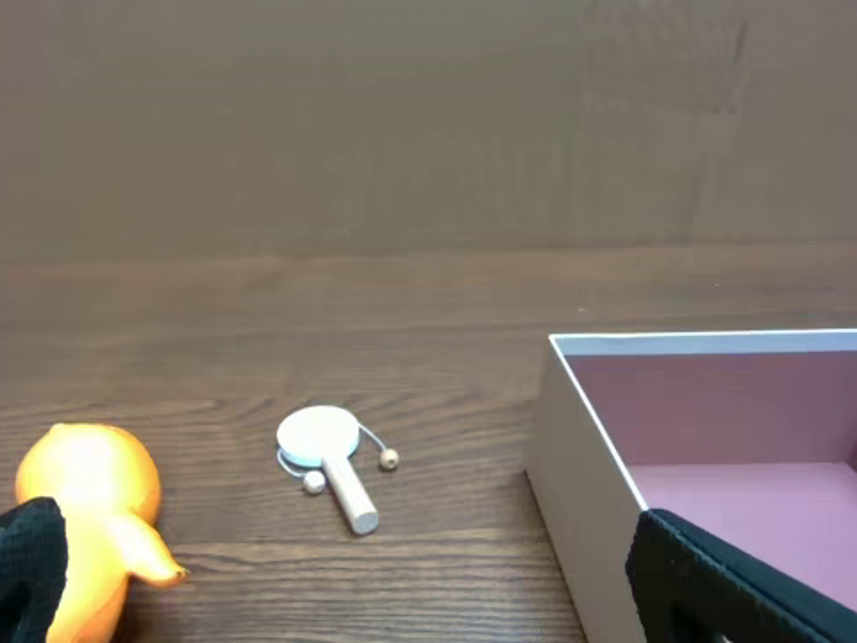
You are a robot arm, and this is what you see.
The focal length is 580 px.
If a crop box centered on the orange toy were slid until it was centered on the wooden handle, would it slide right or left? right
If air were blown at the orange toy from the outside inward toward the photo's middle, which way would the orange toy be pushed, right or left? right
